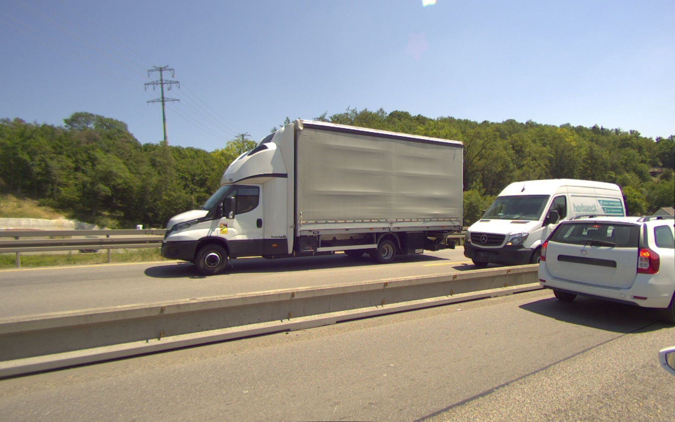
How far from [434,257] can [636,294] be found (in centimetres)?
708

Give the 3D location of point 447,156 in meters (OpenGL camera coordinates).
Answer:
(3.57, 1.83, -11.56)

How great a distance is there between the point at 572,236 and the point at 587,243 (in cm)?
28

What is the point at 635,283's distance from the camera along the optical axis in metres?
4.44

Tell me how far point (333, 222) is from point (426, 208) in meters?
3.47

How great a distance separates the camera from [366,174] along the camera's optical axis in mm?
9983

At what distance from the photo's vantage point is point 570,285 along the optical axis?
16.3 ft

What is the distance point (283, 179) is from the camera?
358 inches

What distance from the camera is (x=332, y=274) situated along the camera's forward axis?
8.25 metres

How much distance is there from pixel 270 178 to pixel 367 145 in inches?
117

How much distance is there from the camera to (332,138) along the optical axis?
30.8ft

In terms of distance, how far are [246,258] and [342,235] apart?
265 cm

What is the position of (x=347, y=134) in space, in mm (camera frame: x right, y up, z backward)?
(214, 2109, -9611)

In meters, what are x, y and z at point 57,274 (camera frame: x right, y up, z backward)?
(-6.30, -1.31, -7.71)

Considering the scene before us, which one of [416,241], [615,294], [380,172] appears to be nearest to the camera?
[615,294]

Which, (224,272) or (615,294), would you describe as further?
(224,272)

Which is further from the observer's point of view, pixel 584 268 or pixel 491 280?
pixel 491 280

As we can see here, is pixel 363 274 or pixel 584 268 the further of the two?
pixel 363 274

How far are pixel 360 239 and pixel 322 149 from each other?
312 cm

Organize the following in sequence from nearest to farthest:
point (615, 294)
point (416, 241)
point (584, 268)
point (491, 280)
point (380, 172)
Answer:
point (615, 294) → point (584, 268) → point (491, 280) → point (380, 172) → point (416, 241)

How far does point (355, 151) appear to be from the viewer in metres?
9.80

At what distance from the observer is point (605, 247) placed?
4.68 metres

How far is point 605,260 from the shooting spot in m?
4.67
